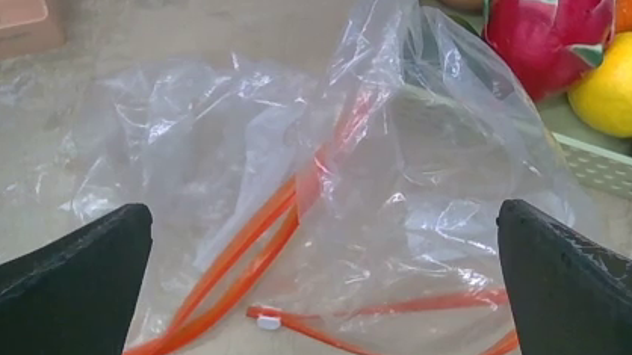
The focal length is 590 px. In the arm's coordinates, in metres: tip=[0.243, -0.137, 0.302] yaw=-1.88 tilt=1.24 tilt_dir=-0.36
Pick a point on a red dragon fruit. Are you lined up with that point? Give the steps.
Red dragon fruit: pixel (554, 3)
Spot straight below the gripper: (278, 309)
Error right in the picture ≈ 0.170 m
Error up in the picture ≈ 0.190 m
Picture right, in the arm's axes = (cos(yaw), sin(yaw)) = (cos(-1.88), sin(-1.88)) = (-0.304, -0.953)
Picture up, in the arm's axes = (-sin(yaw), cos(yaw)) = (0.953, -0.304)
Move = error right × picture right + error up × picture up = 0.170 × (-0.304, -0.953) + 0.190 × (0.953, -0.304) = (0.129, -0.220) m
Goal = tip + move = (0.243, -0.137) + (0.129, -0.220) = (0.372, -0.357) m
Distance to move = √(0.129² + (-0.220)²) = 0.255 m
Lined up (within 0.02 m)? 0.255 ≥ 0.02, so no
